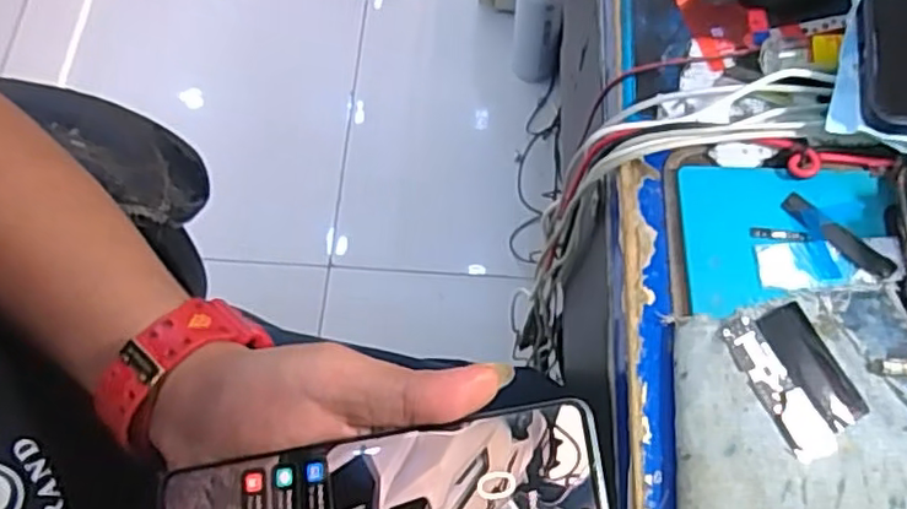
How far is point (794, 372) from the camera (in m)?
0.336
